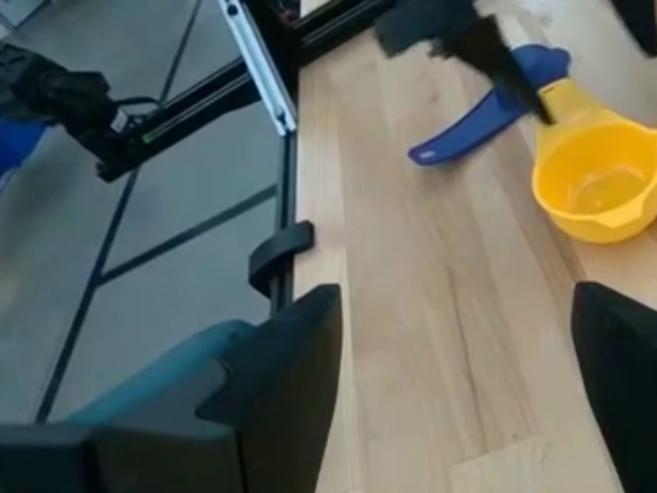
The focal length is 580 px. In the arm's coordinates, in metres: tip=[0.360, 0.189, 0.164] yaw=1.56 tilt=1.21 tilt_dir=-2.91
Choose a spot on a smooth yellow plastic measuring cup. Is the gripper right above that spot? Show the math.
Smooth yellow plastic measuring cup: at (602, 155)
Going straight down, the gripper lands: below the image
Gap right in the image ≈ 0.022 m
Gap up in the image ≈ 0.177 m
Image right, in the arm's axes = (cos(yaw), sin(yaw)) = (cos(1.56), sin(1.56)) = (0.011, 1.000)
Image up, in the arm's axes = (-sin(yaw), cos(yaw)) = (-1.000, 0.011)
Move = gap right × image right + gap up × image up = 0.022 × (0.011, 1.000) + 0.177 × (-1.000, 0.011) = (-0.177, 0.024) m
New position = tip + move = (0.360, 0.189) + (-0.177, 0.024) = (0.183, 0.213) m
Length of the move = √((-0.177)² + 0.024²) = 0.179 m
Lined up (within 0.02 m)? 0.179 ≥ 0.02, so no
